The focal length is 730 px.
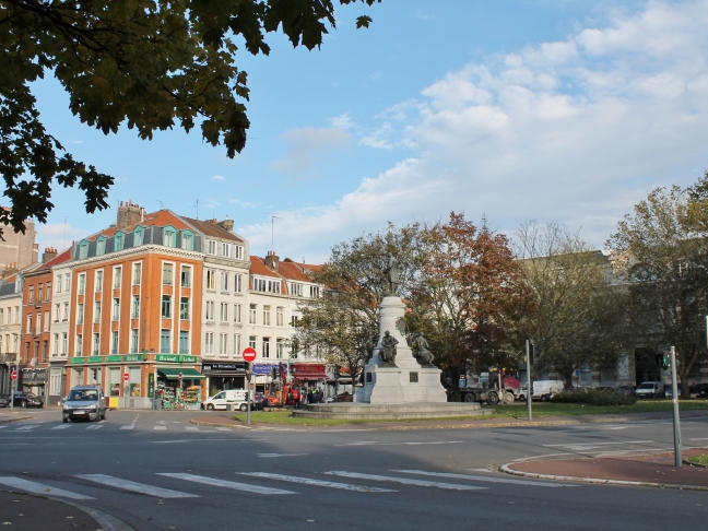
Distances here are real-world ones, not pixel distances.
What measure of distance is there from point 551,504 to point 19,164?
7.98m

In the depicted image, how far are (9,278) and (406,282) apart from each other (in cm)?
5243

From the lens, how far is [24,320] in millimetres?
74530

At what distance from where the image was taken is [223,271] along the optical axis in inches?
2602

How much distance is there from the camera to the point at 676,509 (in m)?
9.07

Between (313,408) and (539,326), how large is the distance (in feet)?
66.3

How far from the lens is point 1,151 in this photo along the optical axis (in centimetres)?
896

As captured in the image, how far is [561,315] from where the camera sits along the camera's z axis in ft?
157

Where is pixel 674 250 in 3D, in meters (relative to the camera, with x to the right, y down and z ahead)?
(22.24, -1.02, 50.49)

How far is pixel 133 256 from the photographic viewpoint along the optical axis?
61.9m

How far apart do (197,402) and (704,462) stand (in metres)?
45.9

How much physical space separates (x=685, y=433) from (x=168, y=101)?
19687 millimetres

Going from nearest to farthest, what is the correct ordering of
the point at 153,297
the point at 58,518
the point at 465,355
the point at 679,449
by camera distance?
the point at 58,518 < the point at 679,449 < the point at 465,355 < the point at 153,297

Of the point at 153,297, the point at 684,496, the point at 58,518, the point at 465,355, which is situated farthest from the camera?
the point at 153,297

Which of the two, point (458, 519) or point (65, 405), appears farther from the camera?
point (65, 405)

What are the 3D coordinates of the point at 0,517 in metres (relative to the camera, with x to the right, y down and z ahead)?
(-3.98, 2.84, 8.29)

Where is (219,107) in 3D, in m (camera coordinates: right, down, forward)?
(-1.36, -1.59, 7.40)

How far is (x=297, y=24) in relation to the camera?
524 centimetres

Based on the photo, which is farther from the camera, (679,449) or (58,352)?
(58,352)

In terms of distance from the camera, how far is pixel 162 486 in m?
11.4

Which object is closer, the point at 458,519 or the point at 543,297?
the point at 458,519

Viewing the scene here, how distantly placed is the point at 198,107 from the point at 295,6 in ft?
10.0

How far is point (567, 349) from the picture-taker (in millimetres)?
53348
